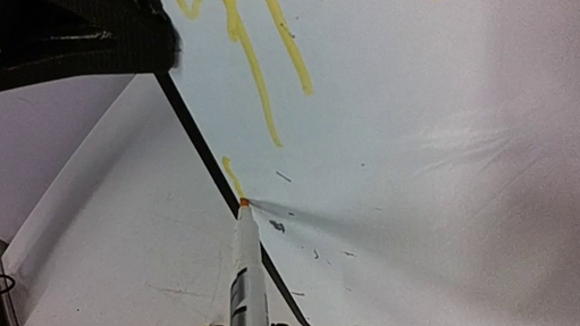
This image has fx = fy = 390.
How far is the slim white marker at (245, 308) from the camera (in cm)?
11.3
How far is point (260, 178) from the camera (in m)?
0.127
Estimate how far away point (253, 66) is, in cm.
9.2
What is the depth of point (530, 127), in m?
0.063
